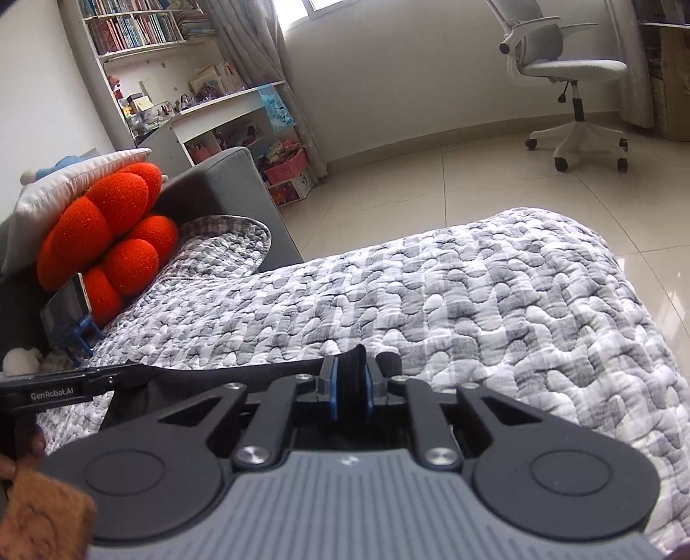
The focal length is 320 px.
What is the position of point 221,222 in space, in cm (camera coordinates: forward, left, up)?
(64.0, 26.6, 13.7)

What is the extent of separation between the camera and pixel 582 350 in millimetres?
140

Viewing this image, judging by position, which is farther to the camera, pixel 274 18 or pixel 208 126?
pixel 274 18

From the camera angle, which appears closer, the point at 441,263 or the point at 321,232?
the point at 441,263

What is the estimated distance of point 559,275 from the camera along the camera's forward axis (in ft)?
0.614

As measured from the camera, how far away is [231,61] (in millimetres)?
1596

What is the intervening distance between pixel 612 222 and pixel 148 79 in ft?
7.340

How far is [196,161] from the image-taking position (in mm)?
1471

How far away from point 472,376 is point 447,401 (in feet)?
0.292

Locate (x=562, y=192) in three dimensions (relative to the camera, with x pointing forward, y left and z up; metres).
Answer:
(0.973, -0.819, 0.355)

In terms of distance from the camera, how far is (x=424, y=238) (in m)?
0.299

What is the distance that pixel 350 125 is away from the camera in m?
1.889

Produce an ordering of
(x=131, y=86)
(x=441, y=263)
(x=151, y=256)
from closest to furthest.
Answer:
(x=441, y=263), (x=151, y=256), (x=131, y=86)

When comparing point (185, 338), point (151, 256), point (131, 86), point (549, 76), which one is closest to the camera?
point (185, 338)

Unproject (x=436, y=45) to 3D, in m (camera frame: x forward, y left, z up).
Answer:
(1.431, -0.526, 1.406)

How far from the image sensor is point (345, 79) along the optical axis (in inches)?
66.87

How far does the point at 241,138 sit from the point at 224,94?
31.4 cm

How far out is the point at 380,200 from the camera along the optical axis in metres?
1.480

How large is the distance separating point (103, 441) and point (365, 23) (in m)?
2.121

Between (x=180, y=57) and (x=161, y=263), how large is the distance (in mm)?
1781

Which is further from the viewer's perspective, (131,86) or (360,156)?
(360,156)

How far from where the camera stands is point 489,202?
3.631ft

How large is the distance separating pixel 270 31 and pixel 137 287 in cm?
184.4
